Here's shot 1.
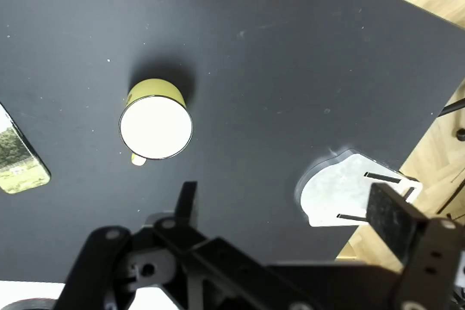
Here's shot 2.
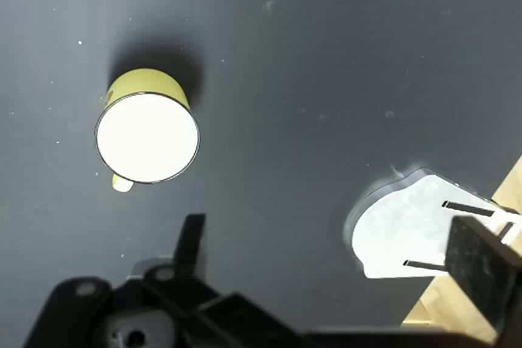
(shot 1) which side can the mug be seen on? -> Left
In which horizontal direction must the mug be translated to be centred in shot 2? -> Right
